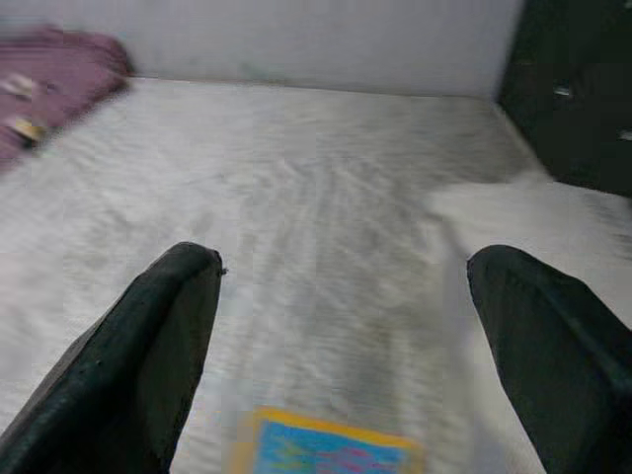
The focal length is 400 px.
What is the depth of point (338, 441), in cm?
44.4
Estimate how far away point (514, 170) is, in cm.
94.6
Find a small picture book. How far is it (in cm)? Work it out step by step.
Pixel: (279, 441)
Opposite edges: (238, 440), (412, 440)
Apparent size = 412 - 238 = 174 px
True size ≈ 19.3 cm
Depth = focal length · true size / apparent size = 400 · 19.3 / 174 = 44.4 cm
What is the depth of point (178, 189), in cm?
85.6
